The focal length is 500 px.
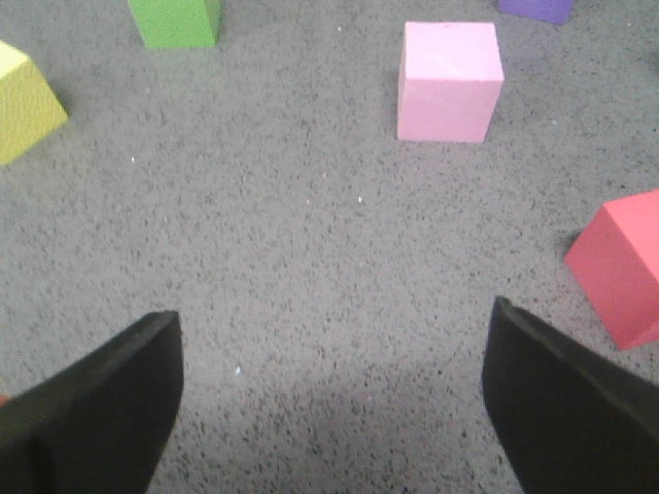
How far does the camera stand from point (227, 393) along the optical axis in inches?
10.84

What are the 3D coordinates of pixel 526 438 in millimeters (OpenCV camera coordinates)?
(36, 39, 93)

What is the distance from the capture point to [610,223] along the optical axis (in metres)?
0.27

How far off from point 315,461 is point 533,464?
0.19 meters

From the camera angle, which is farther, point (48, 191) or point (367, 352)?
point (48, 191)

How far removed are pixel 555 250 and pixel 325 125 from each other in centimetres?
18.4

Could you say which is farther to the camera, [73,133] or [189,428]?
[73,133]

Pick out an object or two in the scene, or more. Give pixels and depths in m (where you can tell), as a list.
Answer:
- green cube (176, 21): 0.420 m
- yellow cube (23, 101): 0.358 m
- red cube (620, 266): 0.264 m
- pale pink cube (450, 81): 0.325 m
- purple cube (535, 9)

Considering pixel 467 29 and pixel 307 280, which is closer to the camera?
pixel 307 280

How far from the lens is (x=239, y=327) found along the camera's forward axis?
0.30 m

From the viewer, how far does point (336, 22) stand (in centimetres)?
45.7

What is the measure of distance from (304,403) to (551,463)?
0.20m

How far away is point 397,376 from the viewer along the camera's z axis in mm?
278

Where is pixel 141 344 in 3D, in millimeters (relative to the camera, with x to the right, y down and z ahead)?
(-34, 21, 91)

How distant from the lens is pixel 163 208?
0.34m

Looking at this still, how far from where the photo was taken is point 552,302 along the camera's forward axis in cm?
30.0

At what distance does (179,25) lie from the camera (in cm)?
42.2

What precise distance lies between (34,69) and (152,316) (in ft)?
1.07
